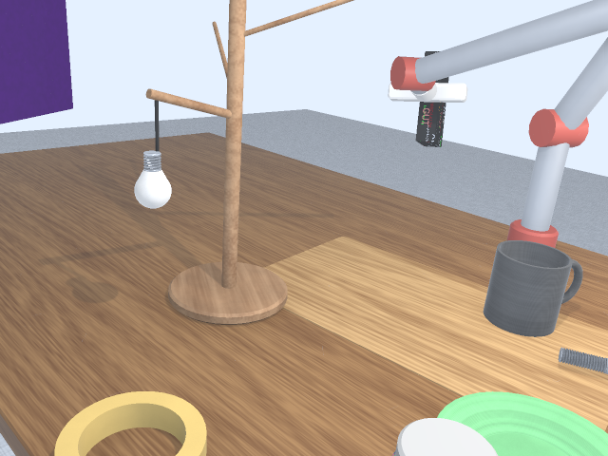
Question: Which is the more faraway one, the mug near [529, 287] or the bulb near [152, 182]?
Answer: The farther one is the mug.

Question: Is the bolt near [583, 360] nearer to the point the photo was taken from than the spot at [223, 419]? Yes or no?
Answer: no

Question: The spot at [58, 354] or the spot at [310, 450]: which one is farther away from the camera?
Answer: The spot at [58, 354] sits farther back.

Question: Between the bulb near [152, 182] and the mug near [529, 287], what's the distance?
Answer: ~41.9 cm

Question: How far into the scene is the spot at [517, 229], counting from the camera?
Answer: About 88.5 cm.

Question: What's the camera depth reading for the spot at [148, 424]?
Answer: It's roughly 44.8 cm from the lens.

